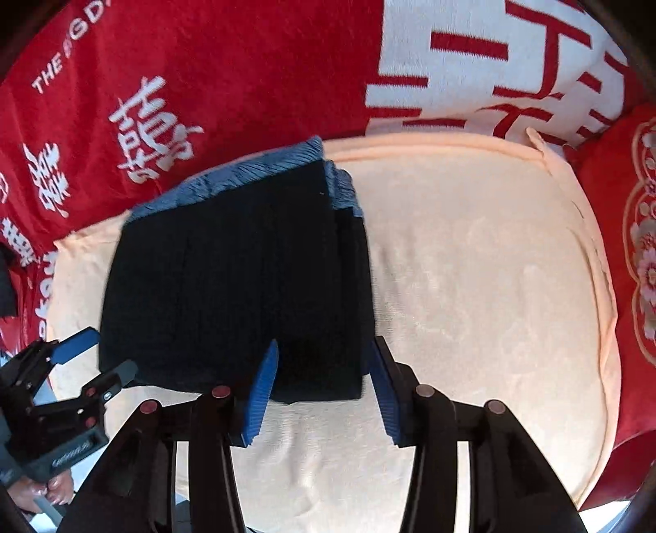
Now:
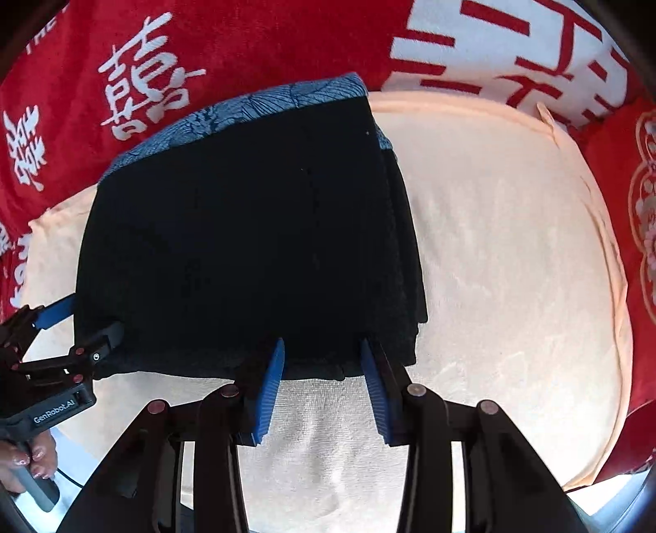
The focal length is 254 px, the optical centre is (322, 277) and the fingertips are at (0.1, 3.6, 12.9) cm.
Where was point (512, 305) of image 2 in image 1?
[475, 345]
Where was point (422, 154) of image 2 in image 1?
[395, 202]
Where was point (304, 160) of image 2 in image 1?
[273, 220]
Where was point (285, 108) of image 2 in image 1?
[261, 176]
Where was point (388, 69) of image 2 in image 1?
[365, 116]
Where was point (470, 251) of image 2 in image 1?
[434, 294]
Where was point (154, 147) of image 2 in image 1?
[165, 205]
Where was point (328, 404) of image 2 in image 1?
[301, 421]
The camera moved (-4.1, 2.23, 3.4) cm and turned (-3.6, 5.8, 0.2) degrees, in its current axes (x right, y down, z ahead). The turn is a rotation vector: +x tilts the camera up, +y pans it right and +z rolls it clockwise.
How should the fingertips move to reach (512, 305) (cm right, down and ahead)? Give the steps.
Match in image 1: (475, 345)
Lens distortion: too large to triangulate
Depth ≈ 15.7 cm
Right of the camera ≈ 14.9 cm
Down from the camera ≈ 2.1 cm
From the fingertips = (right, down, depth) - fingertips = (14.9, 2.1, 15.7) - (0.1, 3.6, 12.9) = (14.8, -1.5, 2.8) cm
Between the fingers? no
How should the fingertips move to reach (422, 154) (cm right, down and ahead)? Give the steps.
Match in image 1: (395, 202)
Lens distortion: too large to triangulate
Depth ≈ 19.1 cm
Right of the camera ≈ 8.7 cm
Down from the camera ≈ -10.8 cm
From the fingertips = (right, down, depth) - fingertips = (8.7, -10.8, 19.1) - (0.1, 3.6, 12.9) = (8.6, -14.4, 6.2) cm
Between the fingers? no
